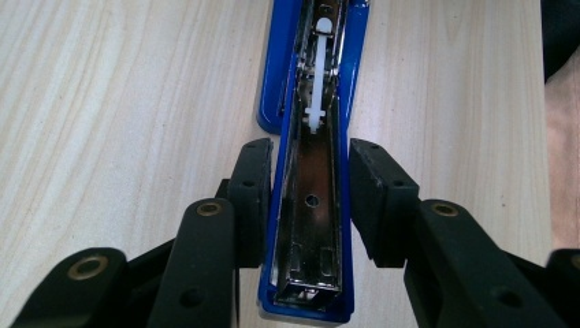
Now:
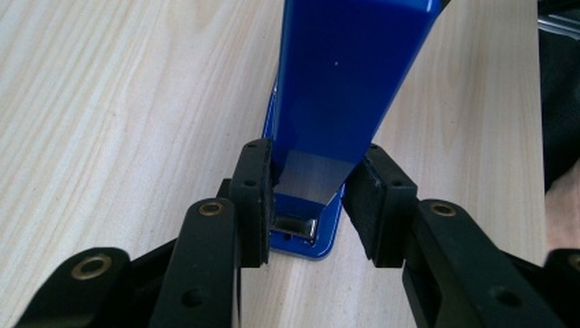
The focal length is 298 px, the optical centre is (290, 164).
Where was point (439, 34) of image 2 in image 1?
out of view
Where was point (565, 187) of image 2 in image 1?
[563, 77]
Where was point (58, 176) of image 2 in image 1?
[58, 76]
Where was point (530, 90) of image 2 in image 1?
out of view
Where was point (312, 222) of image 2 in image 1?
hidden
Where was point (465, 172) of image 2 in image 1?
[469, 63]
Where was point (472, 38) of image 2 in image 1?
out of view
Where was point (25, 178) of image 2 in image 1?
[23, 78]
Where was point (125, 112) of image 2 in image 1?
[122, 11]
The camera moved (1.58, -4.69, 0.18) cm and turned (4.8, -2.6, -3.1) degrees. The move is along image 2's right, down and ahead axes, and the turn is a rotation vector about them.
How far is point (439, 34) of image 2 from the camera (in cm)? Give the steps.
In image 1: out of view, so can't triangulate
Depth by eye ≈ 21.5 cm
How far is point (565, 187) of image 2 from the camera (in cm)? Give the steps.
In image 1: (563, 77)
Lens distortion: small
Without the rotation = (563, 77) rotated by (-4.8, 2.6, 3.1) degrees = (587, 116)
Disparity in y = 116 - 187 = -71 px
Pixels from centre = 116 - 164 = -48 px
Depth = (focal length · move down - pixels from centre · move ahead) / disparity = (298 · (-4.69) - (-48) · 0.18) / (-71) = (-1397.62 - (-8.64)) / (-71) = -1388.98 / (-71) = 19.6 cm
